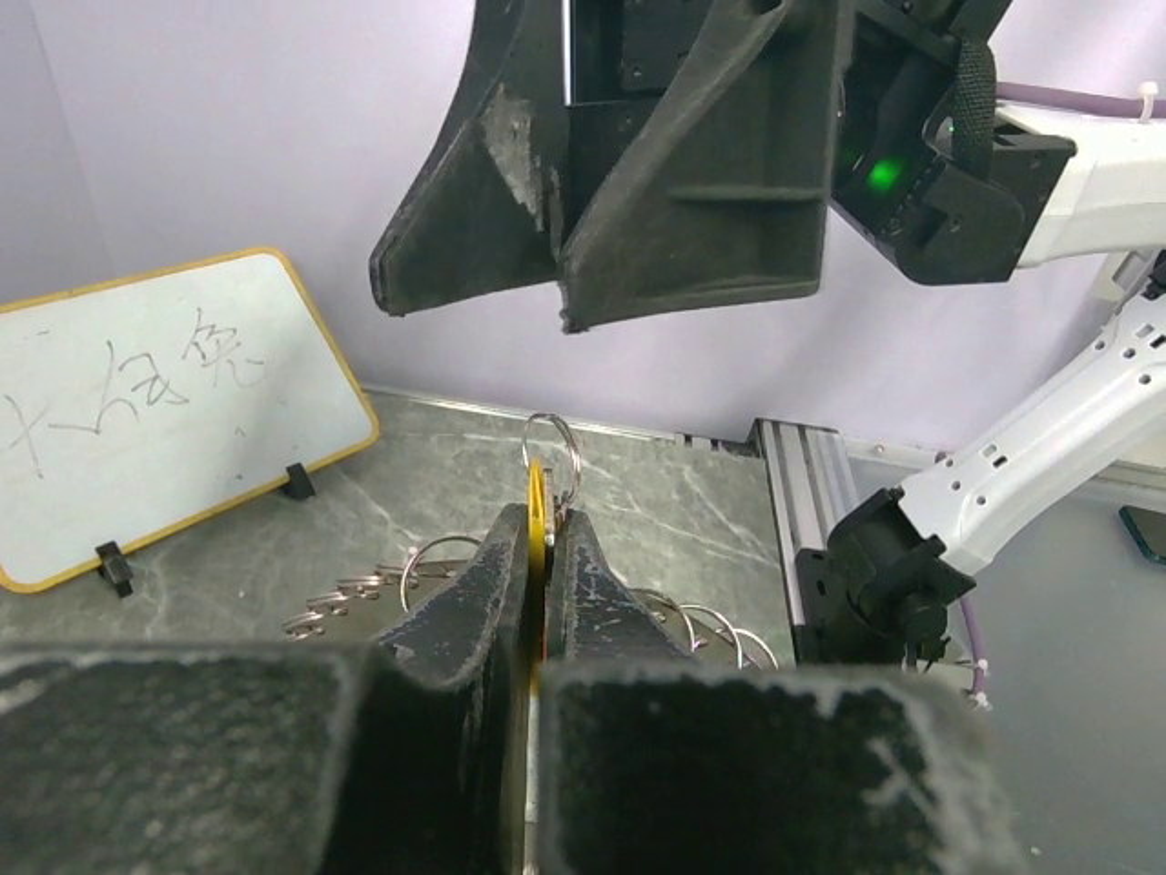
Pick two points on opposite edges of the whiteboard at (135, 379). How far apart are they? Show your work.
Physical size: about 21.0 cm
Edges: (95, 287), (196, 519)
Size in the image = sqrt((196 - 95)^2 + (519 - 287)^2) = 253 px
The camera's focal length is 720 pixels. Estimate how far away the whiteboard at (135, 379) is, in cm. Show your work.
Depth = focal length * physical size / size in the image = 720 * 21.0 / 253 = 59.8 cm
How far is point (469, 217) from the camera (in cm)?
17.5
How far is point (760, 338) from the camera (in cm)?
73.3
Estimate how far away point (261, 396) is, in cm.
61.4
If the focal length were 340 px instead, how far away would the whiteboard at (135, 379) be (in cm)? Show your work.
Depth = focal length * physical size / size in the image = 340 * 21.0 / 253 = 28.2 cm
